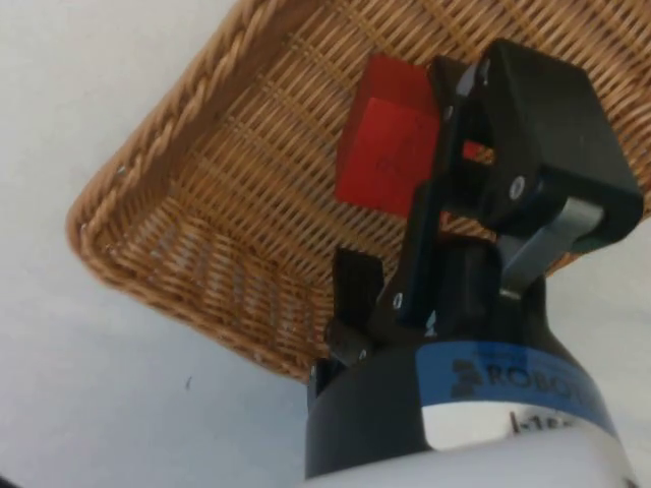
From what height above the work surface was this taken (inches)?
The camera is at 11.4 inches.
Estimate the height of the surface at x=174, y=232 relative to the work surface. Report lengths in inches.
It's 1.1 inches up.
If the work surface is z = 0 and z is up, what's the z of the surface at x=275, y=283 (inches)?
Its height is 0.8 inches.
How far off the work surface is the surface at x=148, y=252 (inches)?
Its height is 1.8 inches.
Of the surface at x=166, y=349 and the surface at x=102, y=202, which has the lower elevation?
The surface at x=166, y=349 is lower.
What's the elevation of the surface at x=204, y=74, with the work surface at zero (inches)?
It's 2.5 inches up.
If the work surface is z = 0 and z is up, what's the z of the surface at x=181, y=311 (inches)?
It's 2.5 inches up.
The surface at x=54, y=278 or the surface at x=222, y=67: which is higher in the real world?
It's the surface at x=222, y=67.
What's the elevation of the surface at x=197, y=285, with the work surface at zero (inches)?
Its height is 1.8 inches.
